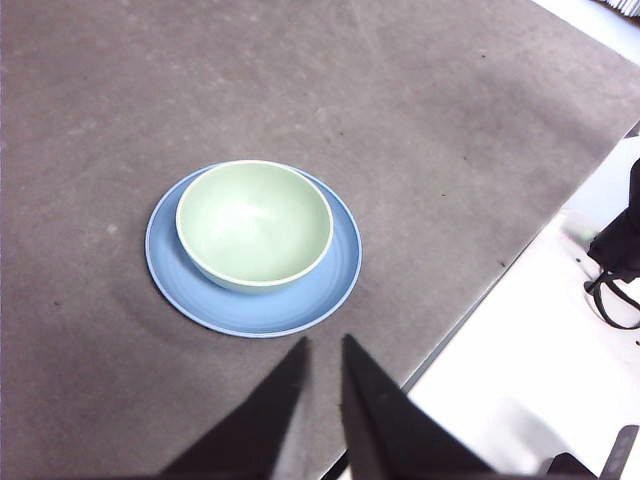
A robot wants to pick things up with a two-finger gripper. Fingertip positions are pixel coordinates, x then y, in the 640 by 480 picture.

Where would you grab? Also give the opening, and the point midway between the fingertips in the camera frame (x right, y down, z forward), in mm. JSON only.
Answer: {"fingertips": [[258, 250], [264, 308]], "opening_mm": 62, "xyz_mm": [-61, 35, 422]}

